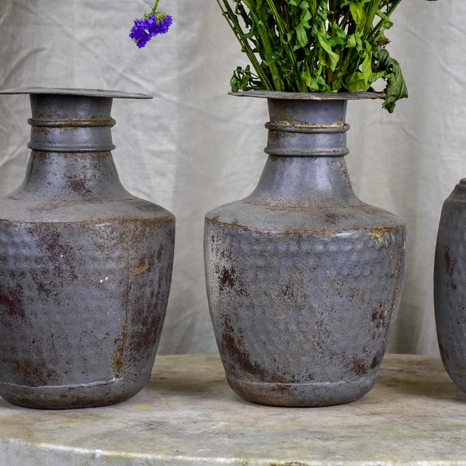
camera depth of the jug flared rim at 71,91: 162 centimetres
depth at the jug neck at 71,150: 163 centimetres
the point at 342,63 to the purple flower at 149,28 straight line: 21 centimetres
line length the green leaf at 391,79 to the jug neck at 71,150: 36 centimetres
